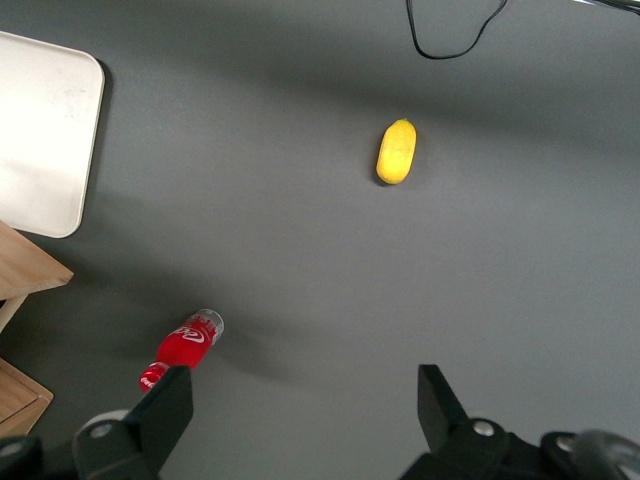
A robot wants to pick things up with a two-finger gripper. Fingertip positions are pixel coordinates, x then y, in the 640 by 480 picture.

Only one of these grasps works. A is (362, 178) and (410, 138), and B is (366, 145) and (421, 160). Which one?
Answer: B

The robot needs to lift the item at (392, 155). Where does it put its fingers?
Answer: [[372, 147], [416, 158]]

